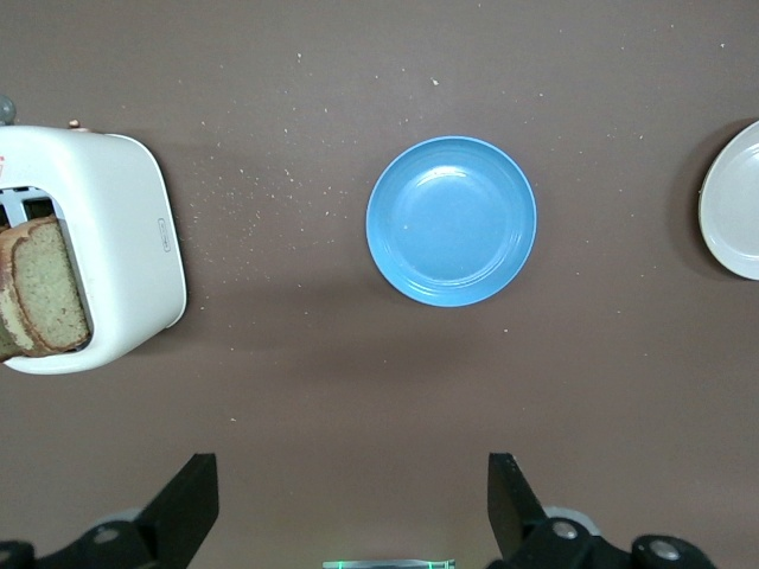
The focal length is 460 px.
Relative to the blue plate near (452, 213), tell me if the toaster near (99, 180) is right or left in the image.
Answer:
left
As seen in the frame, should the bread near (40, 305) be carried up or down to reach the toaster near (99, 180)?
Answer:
up
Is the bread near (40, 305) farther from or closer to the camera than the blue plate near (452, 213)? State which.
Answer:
closer
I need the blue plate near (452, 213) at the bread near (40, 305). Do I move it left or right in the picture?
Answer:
left
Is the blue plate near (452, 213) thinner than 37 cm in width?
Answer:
yep
